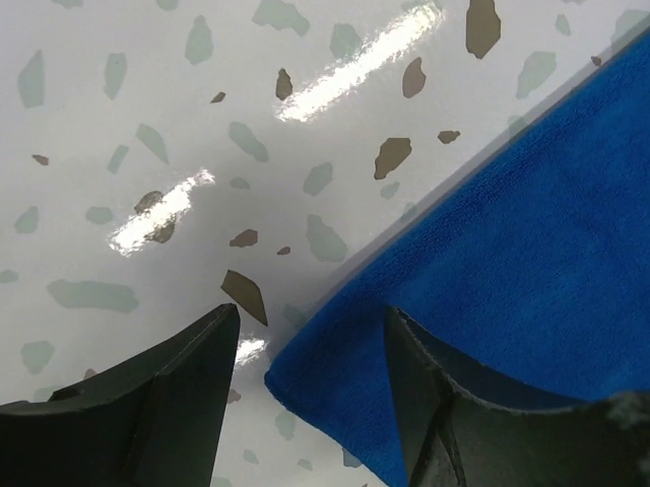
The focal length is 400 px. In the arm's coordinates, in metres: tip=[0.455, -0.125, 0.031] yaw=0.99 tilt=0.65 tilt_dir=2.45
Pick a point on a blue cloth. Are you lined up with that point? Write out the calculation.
Blue cloth: at (524, 271)
Going straight down, the gripper lands at: (308, 300)
Gap right in the image ≈ 0.091 m
Gap up in the image ≈ 0.011 m
Image right, in the arm's axes = (cos(yaw), sin(yaw)) = (cos(0.99), sin(0.99)) = (0.549, 0.836)
Image up, in the arm's axes = (-sin(yaw), cos(yaw)) = (-0.836, 0.549)
Move = gap right · image right + gap up · image up = 0.091 · (0.549, 0.836) + 0.011 · (-0.836, 0.549) = (0.041, 0.082) m
Goal = tip + move = (0.455, -0.125) + (0.041, 0.082) = (0.496, -0.043) m
Distance to move = √(0.041² + 0.082²) = 0.092 m
Lined up (within 0.02 m)? 0.092 ≥ 0.02, so no
